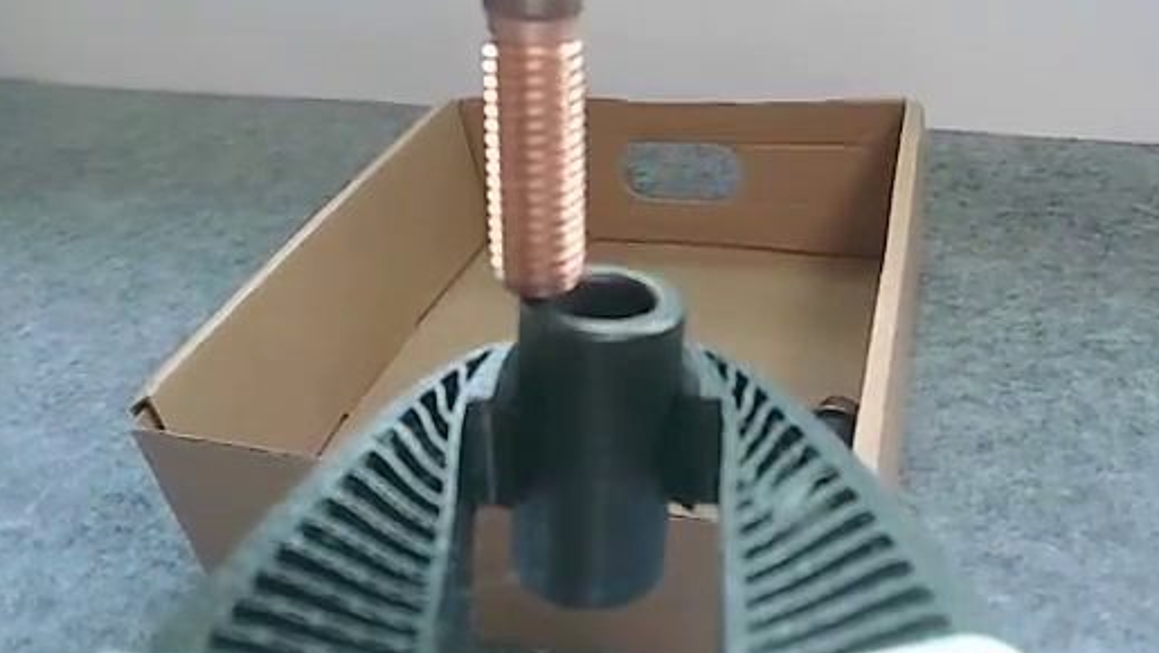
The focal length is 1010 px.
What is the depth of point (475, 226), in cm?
41.1
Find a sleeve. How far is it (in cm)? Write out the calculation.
Location: (593, 462)
Edges: (581, 608), (630, 274)
Size in the image = √((630 − 581)² + (608 − 274)²) = 338 px
True size ≈ 4.0 cm
Depth = focal length × true size / size in the image = 1010 × 4.0 / 338 = 12.0 cm
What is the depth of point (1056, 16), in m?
0.43
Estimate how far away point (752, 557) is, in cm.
9.2
